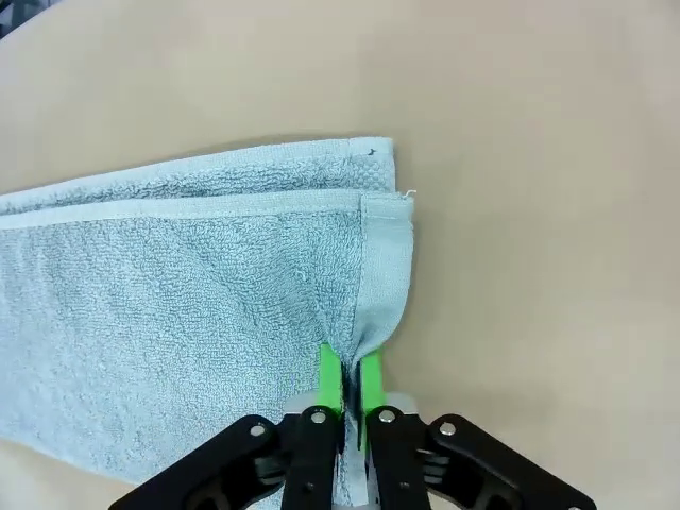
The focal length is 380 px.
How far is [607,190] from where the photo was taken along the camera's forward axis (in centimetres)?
13.1

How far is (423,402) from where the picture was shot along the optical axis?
160 mm

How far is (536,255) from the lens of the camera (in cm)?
14.0

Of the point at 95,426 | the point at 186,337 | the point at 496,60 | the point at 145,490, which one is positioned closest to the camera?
the point at 145,490

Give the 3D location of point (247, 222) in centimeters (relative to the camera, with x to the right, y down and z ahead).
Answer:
(-3.3, -1.4, 13.3)

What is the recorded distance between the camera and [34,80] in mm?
139

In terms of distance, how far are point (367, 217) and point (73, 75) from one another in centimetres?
15.7

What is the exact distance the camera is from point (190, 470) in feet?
0.268

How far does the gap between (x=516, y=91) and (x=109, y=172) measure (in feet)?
0.568

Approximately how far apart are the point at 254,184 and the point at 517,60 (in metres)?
0.111

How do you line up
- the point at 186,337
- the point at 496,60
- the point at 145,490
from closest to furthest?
the point at 145,490, the point at 496,60, the point at 186,337

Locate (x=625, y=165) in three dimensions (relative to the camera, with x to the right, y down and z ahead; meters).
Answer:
(0.119, -0.041, 0.127)

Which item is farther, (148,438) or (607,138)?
(148,438)

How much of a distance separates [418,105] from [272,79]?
56 mm

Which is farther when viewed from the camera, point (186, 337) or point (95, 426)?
point (95, 426)

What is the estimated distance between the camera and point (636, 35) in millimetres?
111

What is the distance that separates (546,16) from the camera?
116 millimetres

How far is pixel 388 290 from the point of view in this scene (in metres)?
0.131

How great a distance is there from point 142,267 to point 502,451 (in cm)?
14.2

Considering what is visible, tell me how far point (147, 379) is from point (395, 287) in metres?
0.119

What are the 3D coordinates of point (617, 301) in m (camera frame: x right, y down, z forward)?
(0.124, 0.017, 0.141)

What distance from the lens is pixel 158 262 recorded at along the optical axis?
141mm

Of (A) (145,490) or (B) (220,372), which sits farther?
(B) (220,372)
